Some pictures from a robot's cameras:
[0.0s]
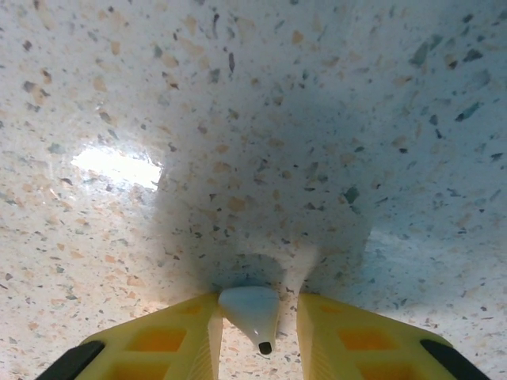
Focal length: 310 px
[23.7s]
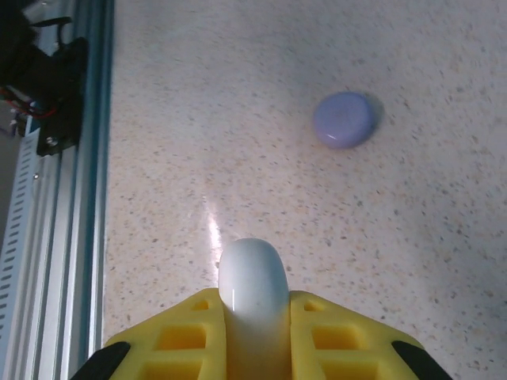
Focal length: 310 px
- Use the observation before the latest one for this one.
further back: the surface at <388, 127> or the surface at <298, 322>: the surface at <298, 322>
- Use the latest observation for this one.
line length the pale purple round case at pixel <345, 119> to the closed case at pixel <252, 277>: 0.194 m
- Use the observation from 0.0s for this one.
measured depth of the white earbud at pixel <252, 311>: 0.081 m
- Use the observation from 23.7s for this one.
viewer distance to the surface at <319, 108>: 0.259 m
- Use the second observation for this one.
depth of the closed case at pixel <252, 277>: 0.085 m
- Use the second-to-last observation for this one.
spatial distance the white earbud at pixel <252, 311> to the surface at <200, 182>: 0.037 m
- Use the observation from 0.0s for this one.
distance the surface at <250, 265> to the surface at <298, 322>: 0.024 m
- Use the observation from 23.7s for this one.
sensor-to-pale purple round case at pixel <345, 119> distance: 0.245 m
